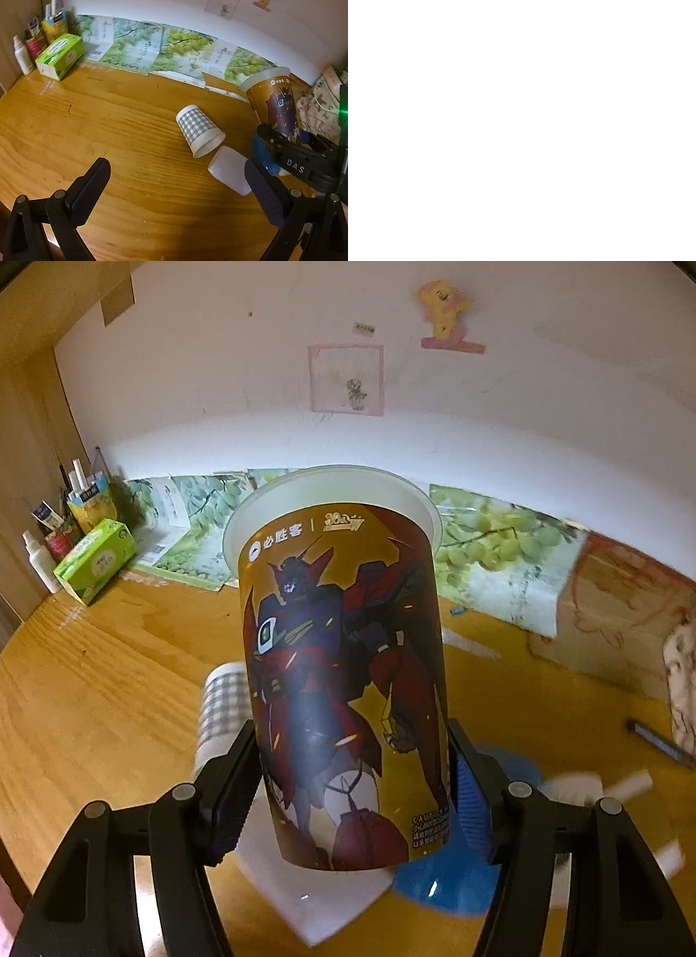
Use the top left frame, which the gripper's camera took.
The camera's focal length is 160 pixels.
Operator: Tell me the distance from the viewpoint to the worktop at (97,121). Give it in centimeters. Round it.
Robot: Relative to the camera, the worktop at (97,121) sits at a depth of 31 cm.
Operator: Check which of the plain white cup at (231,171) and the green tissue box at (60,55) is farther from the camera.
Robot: As for the plain white cup at (231,171) and the green tissue box at (60,55), the farther away is the green tissue box.
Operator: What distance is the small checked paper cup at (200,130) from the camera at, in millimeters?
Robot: The small checked paper cup at (200,130) is at a depth of 271 mm.
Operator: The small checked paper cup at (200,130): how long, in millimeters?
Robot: Based on the photo, the length of the small checked paper cup at (200,130) is estimated at 103 mm.
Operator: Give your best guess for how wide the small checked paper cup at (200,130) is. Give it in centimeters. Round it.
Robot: The real-world width of the small checked paper cup at (200,130) is close to 6 cm.
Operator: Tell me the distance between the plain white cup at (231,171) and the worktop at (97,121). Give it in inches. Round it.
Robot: The segment joining the plain white cup at (231,171) and the worktop at (97,121) has a length of 11 in.
